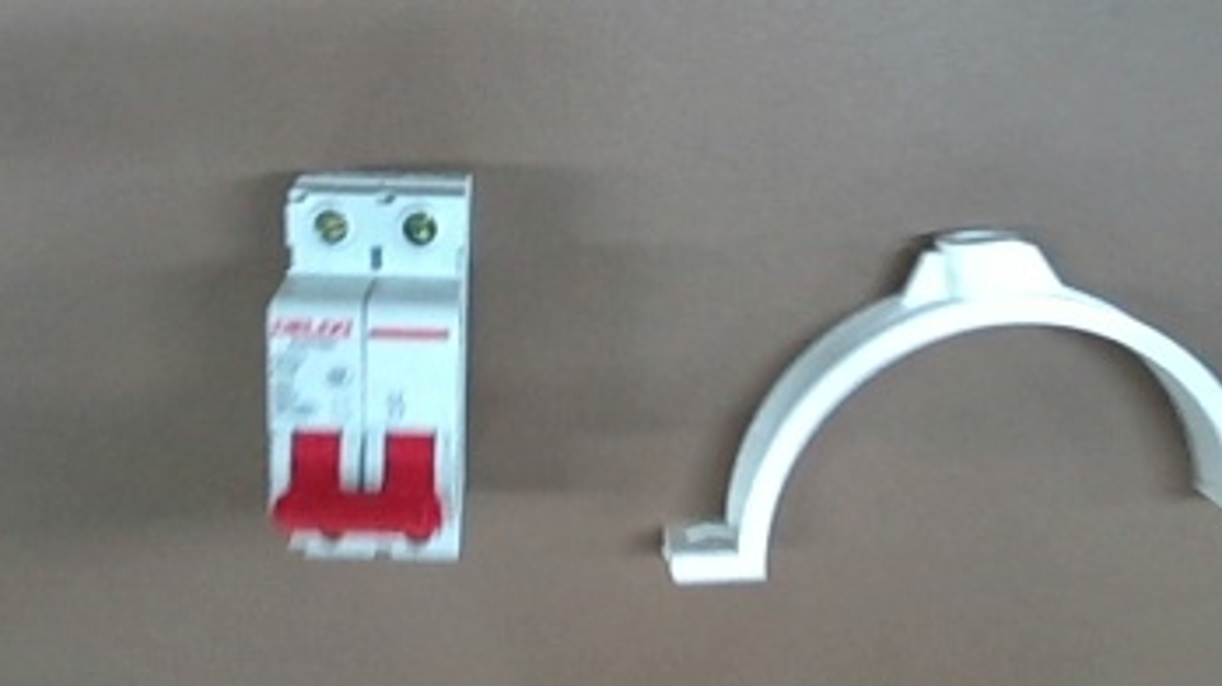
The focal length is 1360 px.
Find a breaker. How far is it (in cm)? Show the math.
Position in the image: (369, 306)
Opposite edges: (361, 558), (371, 177)
Size in the image = √((371 - 361)² + (558 - 177)²) = 381 px
Real size ≈ 7.7 cm
Distance = focal length · real size / size in the image = 1360 · 7.7 / 381 = 27.5 cm
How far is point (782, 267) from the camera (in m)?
0.32
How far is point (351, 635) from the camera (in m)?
0.34
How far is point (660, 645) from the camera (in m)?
0.34
